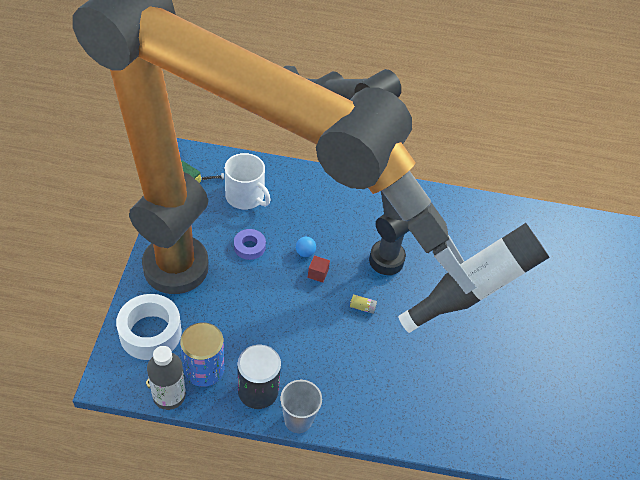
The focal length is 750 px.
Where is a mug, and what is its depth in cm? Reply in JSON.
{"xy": [247, 190], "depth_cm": 158.1}
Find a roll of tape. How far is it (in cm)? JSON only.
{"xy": [144, 310], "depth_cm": 142.3}
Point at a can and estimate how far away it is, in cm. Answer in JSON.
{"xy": [202, 354], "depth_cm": 128.0}
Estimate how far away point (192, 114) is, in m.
3.064
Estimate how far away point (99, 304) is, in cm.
247.5
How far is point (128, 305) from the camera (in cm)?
139.9
